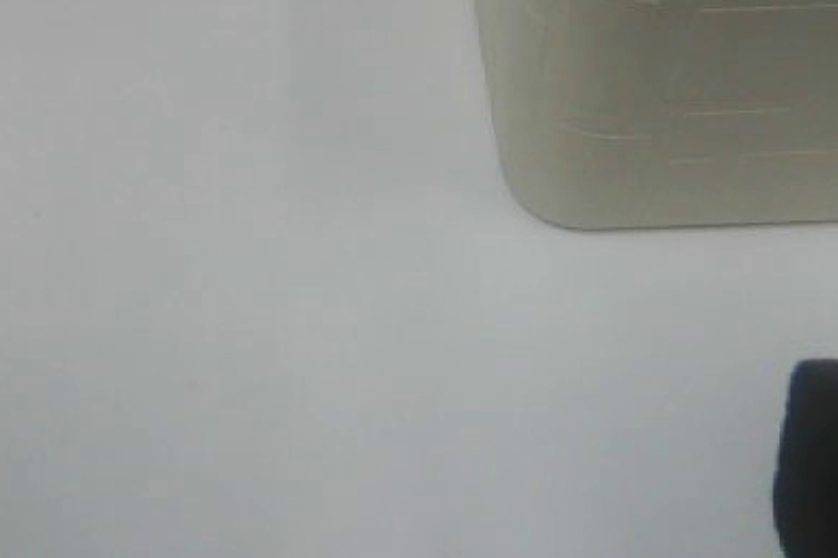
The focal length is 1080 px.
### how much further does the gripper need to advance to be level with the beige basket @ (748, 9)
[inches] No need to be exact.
8

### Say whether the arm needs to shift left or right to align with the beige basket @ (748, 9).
right

